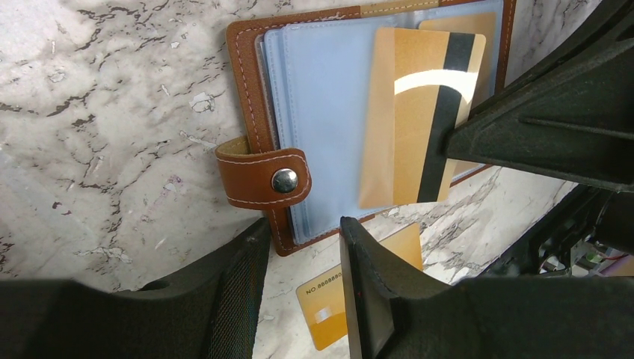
Relative to the camera, point (120, 284) sits at a depth of 5.1 in.
Depth-wise, point (589, 203) exceeds point (614, 81) by 6.2 in.
Out of point (222, 304) and point (178, 182), the one further from the camera is point (178, 182).
The direct distance between point (222, 304) and point (188, 214) works out to 2.7 in.
Measured in 3D, the distance from point (120, 284) to point (614, 81) is 8.7 in.
The distance from the camera to point (570, 140) comes out to 5.8 in.
